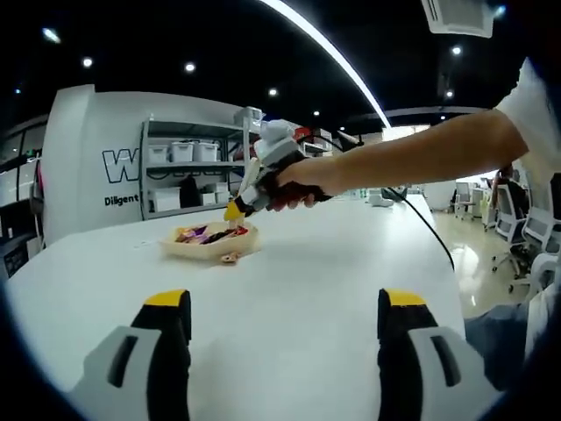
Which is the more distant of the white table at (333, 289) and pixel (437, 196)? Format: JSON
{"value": "pixel (437, 196)"}
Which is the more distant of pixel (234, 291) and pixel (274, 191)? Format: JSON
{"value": "pixel (274, 191)"}
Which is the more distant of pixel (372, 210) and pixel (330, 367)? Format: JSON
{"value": "pixel (372, 210)"}
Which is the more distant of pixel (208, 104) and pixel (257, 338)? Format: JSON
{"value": "pixel (208, 104)"}
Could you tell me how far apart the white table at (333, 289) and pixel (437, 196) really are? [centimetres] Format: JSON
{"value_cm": 509}
